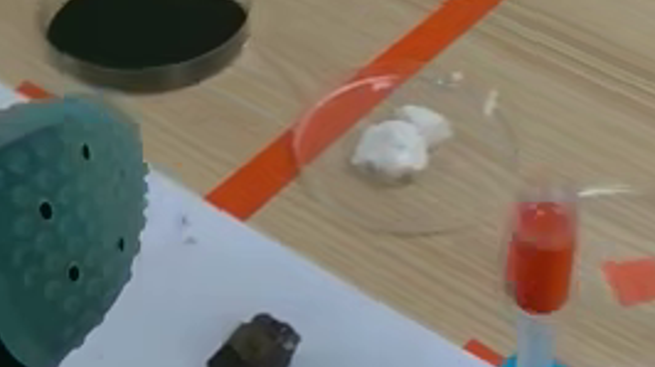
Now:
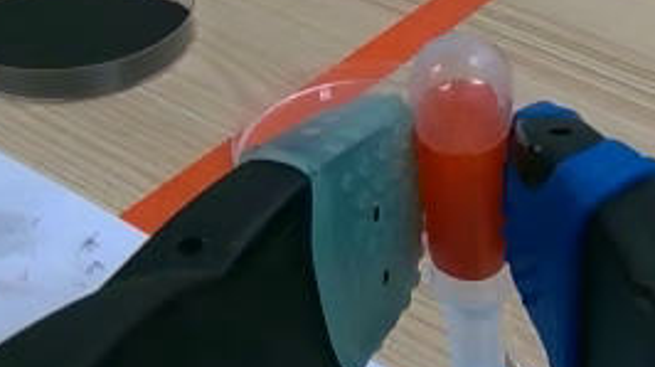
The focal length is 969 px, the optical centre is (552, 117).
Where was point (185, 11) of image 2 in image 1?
[242, 9]
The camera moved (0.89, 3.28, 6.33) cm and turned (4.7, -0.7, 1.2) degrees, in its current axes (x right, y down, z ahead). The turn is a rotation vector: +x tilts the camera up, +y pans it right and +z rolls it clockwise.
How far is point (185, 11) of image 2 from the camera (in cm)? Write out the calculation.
Same point in image 1: (242, 9)
Lens distortion: small
Corrected for the turn = (242, 9) rotated by (-4.7, 0.7, -1.2) degrees = (255, 95)
Disparity in y = 95 - 11 = 84 px
Pixels from centre = 95 - 117 = -22 px
Depth = (focal length * move down - pixels from centre * move ahead) / disparity = (969 * 3.28 - (-22) * 6.33) / 84 = (3178.32 - (-139.26)) / 84 = 3317.58 / 84 = 39.5 cm
